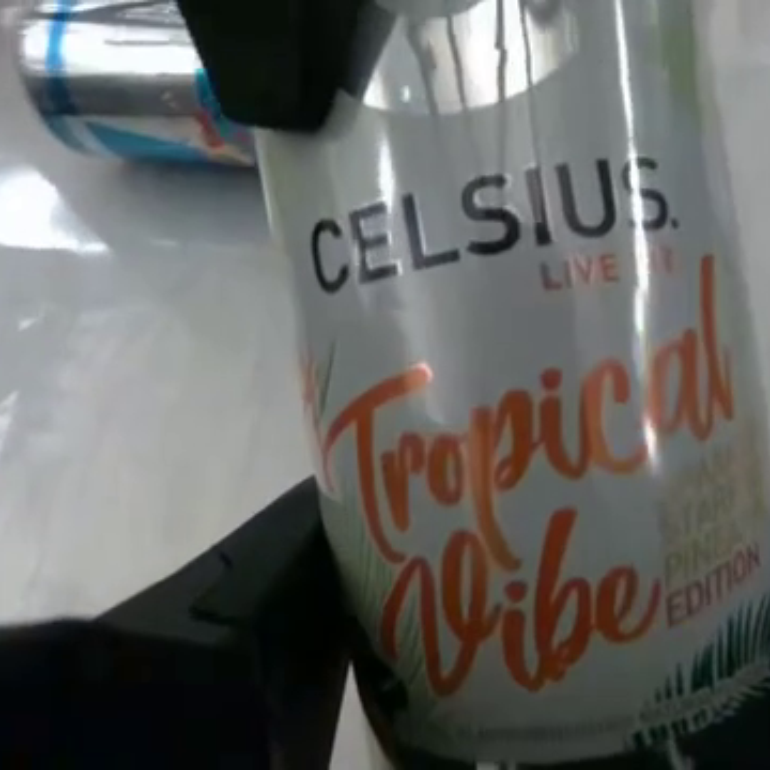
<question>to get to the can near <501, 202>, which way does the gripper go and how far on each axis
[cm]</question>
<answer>The fingertips need to go 0.9 cm left, 4.9 cm up and 3.2 cm back.</answer>
